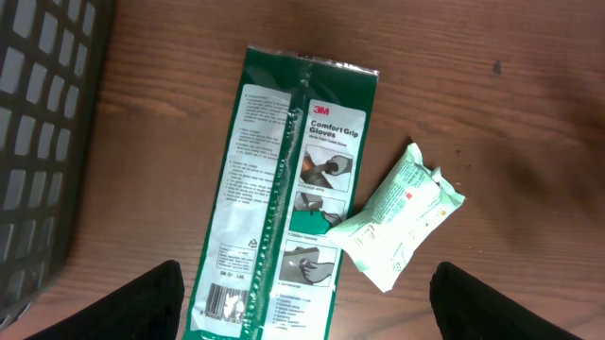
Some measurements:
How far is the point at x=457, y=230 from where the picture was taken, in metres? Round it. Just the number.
0.32
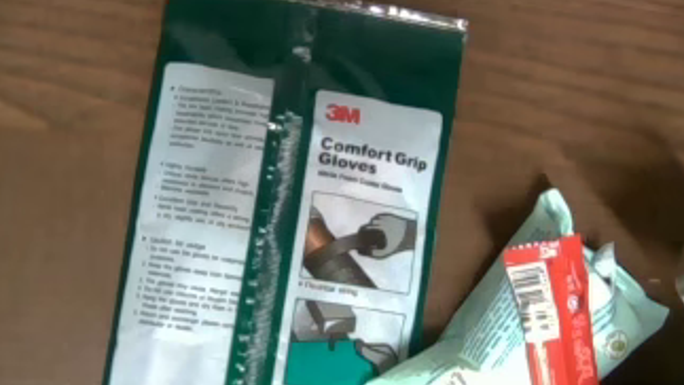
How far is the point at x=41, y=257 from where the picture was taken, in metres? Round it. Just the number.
0.29
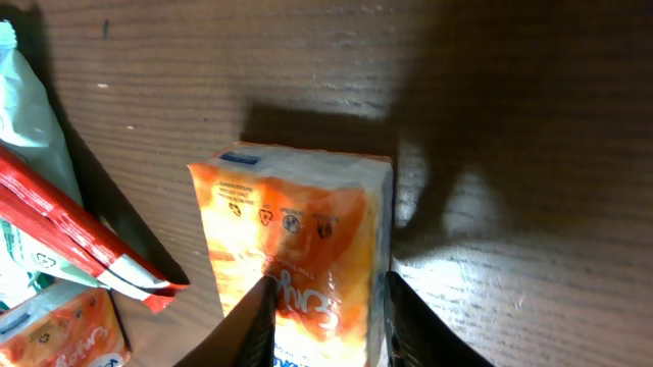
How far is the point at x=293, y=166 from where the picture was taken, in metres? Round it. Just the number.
0.09
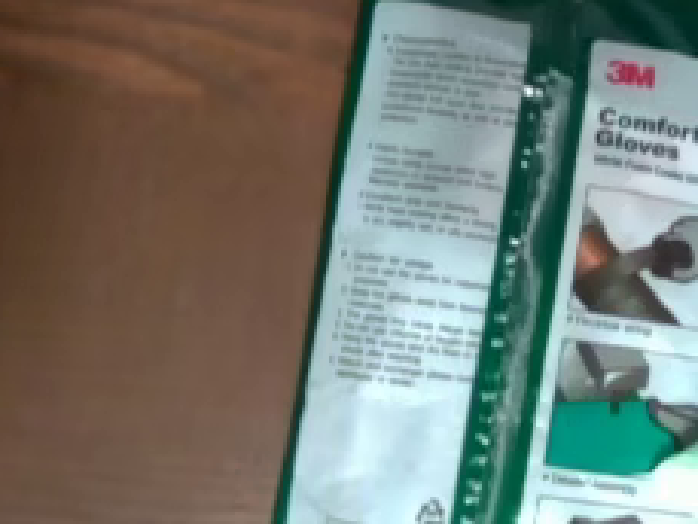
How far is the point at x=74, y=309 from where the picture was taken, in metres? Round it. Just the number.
0.32
